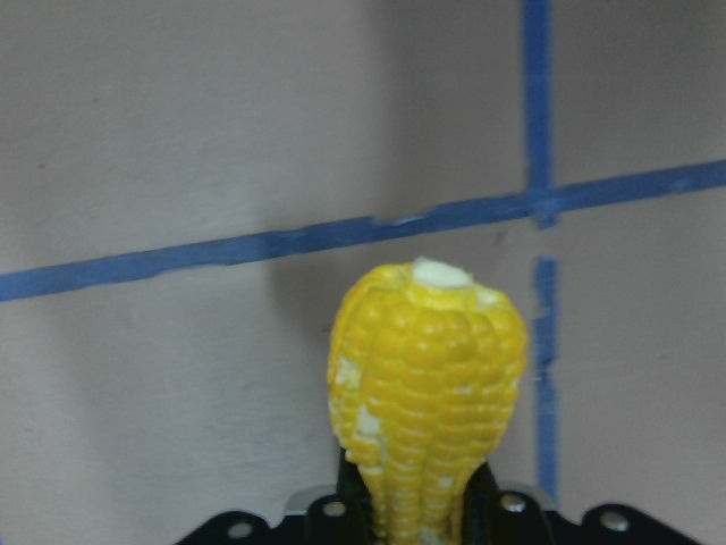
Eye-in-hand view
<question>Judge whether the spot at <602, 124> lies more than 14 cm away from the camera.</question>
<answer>Yes</answer>
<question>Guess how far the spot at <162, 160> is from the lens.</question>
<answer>19.7 cm</answer>
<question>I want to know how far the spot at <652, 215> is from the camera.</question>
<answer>22.1 cm</answer>
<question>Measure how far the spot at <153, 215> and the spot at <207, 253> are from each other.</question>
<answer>2.5 cm</answer>
